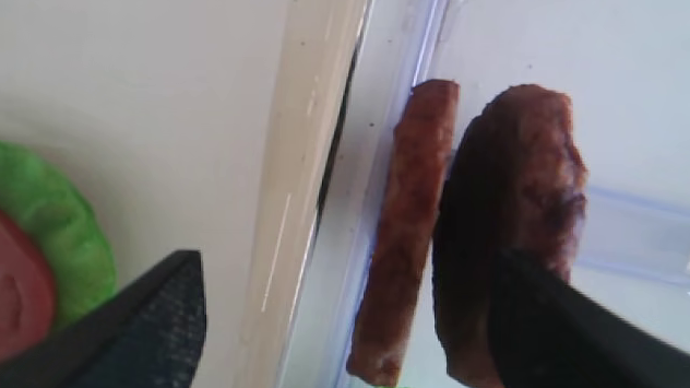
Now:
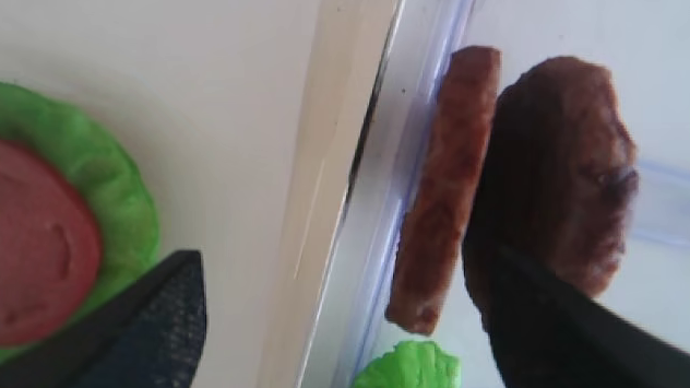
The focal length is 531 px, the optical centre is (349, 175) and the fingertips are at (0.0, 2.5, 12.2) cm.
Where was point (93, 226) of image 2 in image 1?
[46, 275]
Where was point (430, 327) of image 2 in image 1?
[393, 379]
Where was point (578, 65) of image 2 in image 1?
[538, 92]
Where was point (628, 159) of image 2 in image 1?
[576, 182]
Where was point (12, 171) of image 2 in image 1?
out of view
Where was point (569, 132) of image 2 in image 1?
[522, 157]
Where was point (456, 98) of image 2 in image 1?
[412, 135]
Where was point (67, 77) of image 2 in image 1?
[24, 118]
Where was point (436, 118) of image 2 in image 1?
[393, 156]
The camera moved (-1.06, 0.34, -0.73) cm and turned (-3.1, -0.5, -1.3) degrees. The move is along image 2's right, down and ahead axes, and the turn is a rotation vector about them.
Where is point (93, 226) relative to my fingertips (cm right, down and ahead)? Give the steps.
Same point in image 1: (46, 275)
Lens distortion: small
Without the rotation = (46, 275) rotated by (3.1, 0.5, 1.3) degrees = (53, 238)
Disparity in x = 53 − 93 = -40 px
Pixels from centre = 53 − 349 = -296 px
Depth = (focal length × move right − pixels from centre × move ahead) ÷ disparity = (531 × (-1.06) − (-296) × (-0.73)) ÷ (-40) = (-562.86 − 216.08) ÷ (-40) = -778.94 ÷ (-40) = 19.5 cm
Right of the camera = (x − centre x) × depth ÷ focal length = (93 − 349) × 19.5 ÷ 531 = -9.4 cm
Down from the camera = (y − centre y) × depth ÷ focal length = (226 − 175) × 19.5 ÷ 531 = 1.9 cm
From the fingertips = (right, down, depth) − fingertips = (-9.4, 1.9, 19.5) − (0.0, 2.5, 12.2) = (-9.4, -0.6, 7.3) cm
Between the fingers? no
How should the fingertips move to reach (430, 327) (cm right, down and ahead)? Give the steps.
Same point in image 1: (393, 379)
Lens distortion: small
Without the rotation = (393, 379) rotated by (3.1, 0.5, 1.3) degrees = (393, 348)
Disparity in x = 393 − 430 = -37 px
Pixels from centre = 393 − 349 = 44 px
Depth = (focal length × move right − pixels from centre × move ahead) ÷ disparity = (531 × (-1.06) − 44 × (-0.73)) ÷ (-37) = (-562.86 − (-32.12)) ÷ (-37) = -530.74 ÷ (-37) = 14.3 cm
Right of the camera = (x − centre x) × depth ÷ focal length = (430 − 349) × 14.3 ÷ 531 = 2.2 cm
Down from the camera = (y − centre y) × depth ÷ focal length = (327 − 175) × 14.3 ÷ 531 = 4.1 cm
From the fingertips = (right, down, depth) − fingertips = (2.2, 4.1, 14.3) − (0.0, 2.5, 12.2) = (2.2, 1.6, 2.1) cm
Between the fingers? no
